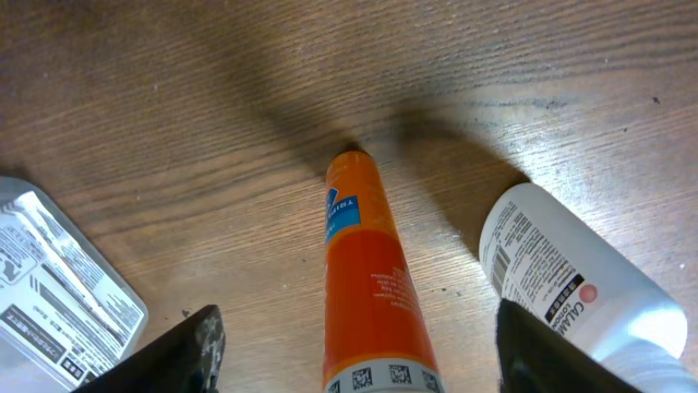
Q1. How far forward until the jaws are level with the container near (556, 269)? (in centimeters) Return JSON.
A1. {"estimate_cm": 4.5}

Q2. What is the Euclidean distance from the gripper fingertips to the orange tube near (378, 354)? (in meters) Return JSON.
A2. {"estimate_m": 0.024}

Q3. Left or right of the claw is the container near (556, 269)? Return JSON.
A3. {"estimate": "right"}

